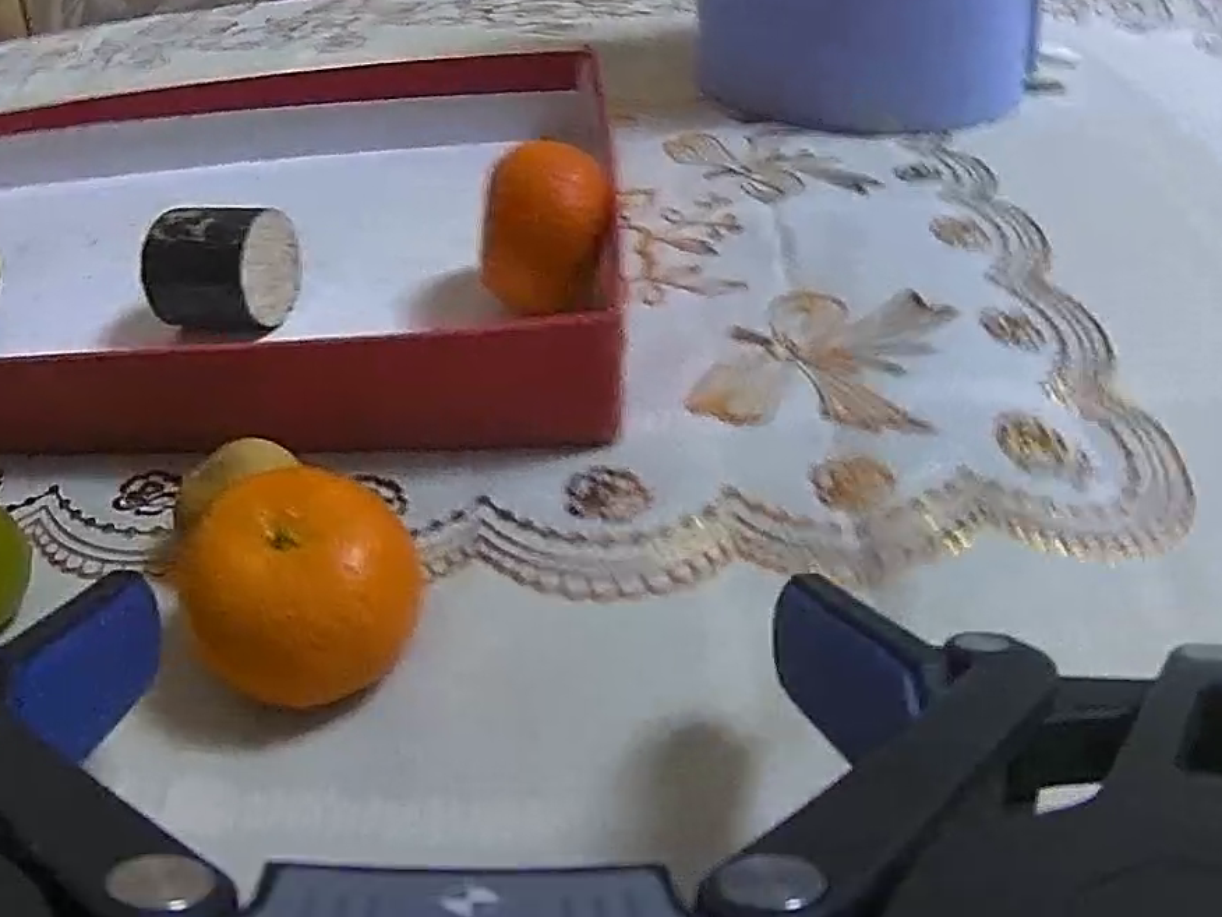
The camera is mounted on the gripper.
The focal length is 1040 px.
Which way should the gripper drift, left or right, to bump into the red tray at pixel (391,349)? Answer: left
Does the left half of the photo contain more or less of the red tray at pixel (391,349) than the right half? Answer: more
